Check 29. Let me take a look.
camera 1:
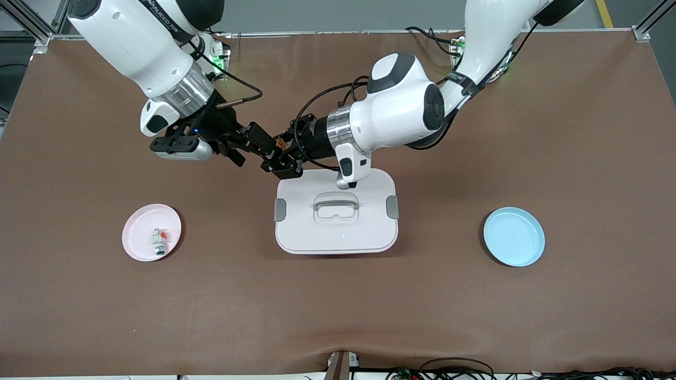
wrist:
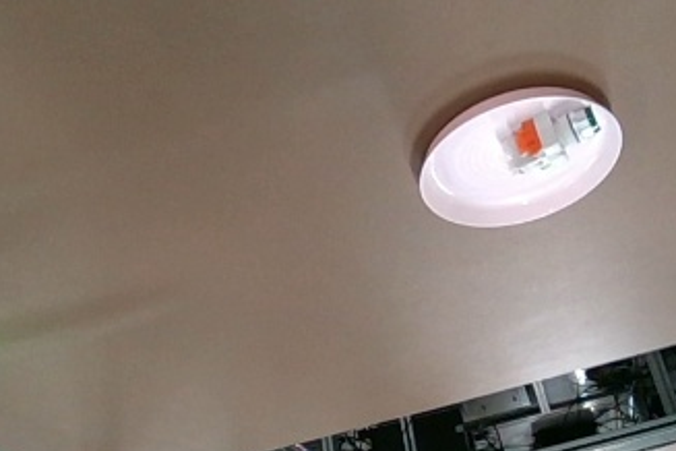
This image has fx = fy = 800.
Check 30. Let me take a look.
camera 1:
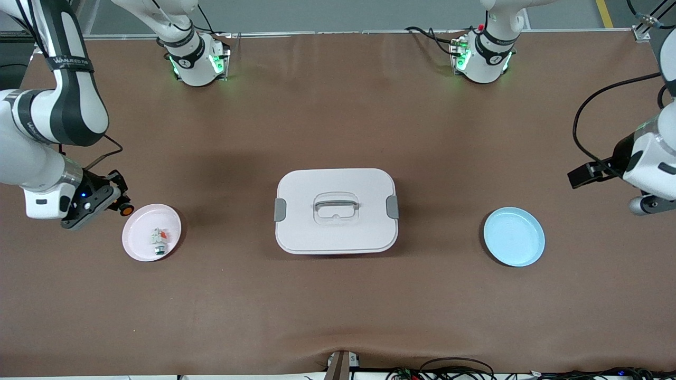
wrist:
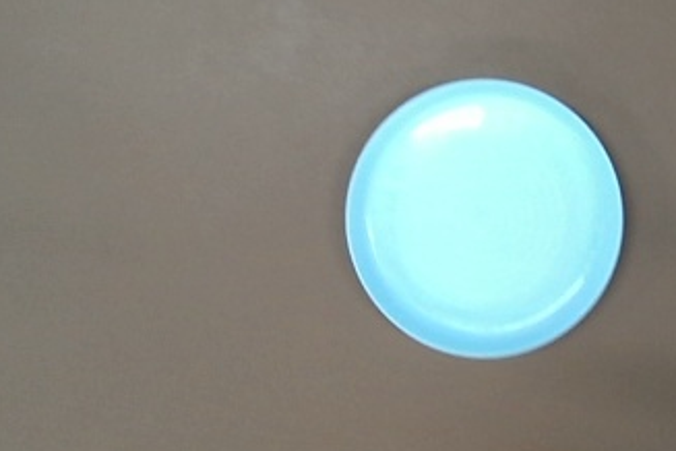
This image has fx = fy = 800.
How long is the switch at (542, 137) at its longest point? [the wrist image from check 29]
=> 0.080 m
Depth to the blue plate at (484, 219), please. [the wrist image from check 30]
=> 0.547 m
